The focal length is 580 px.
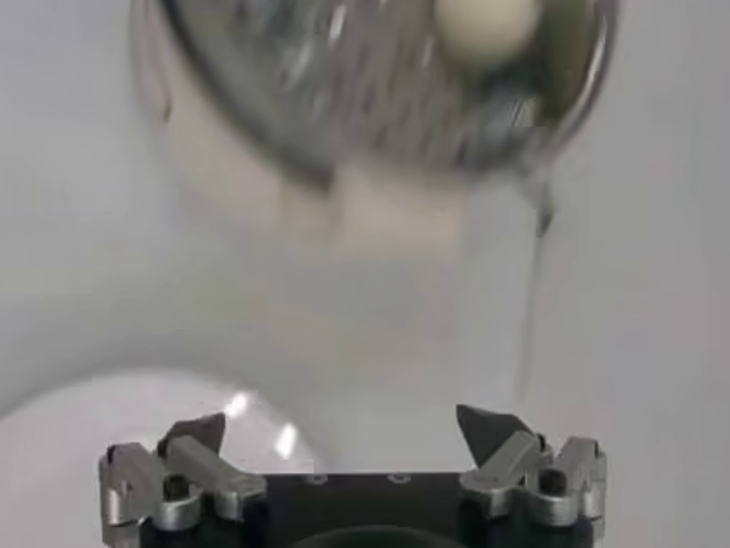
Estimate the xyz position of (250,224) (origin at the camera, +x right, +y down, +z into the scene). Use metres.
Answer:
(-0.098, -0.042, 0.486)

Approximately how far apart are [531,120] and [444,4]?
0.104 metres

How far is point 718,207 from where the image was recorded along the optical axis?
2.635 ft

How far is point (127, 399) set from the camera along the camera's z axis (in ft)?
1.335

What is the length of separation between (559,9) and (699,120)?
18.02 inches

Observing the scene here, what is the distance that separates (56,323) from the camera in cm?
40.0

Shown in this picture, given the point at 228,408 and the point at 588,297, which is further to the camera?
the point at 588,297

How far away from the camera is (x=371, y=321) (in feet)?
1.761

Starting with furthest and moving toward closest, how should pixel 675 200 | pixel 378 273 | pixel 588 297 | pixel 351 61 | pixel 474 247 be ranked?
1. pixel 675 200
2. pixel 588 297
3. pixel 474 247
4. pixel 378 273
5. pixel 351 61

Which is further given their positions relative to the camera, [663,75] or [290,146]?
[663,75]

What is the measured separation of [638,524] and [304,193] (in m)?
0.602

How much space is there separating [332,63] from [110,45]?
203 mm

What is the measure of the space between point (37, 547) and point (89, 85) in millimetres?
339

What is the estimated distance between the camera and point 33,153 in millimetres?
405

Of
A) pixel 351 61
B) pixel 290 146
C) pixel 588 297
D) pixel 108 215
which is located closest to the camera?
pixel 290 146

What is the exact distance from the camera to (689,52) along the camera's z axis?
70.8 centimetres

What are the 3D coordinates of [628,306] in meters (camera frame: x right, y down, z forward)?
(0.316, 0.039, 0.718)

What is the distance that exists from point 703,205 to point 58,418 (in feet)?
2.620

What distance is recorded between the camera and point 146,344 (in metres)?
0.431

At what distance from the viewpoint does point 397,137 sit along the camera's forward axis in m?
0.384

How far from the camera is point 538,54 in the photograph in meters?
0.423

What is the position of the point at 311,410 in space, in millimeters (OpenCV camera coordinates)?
(-48, 118, 496)

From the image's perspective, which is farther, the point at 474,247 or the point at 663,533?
the point at 663,533
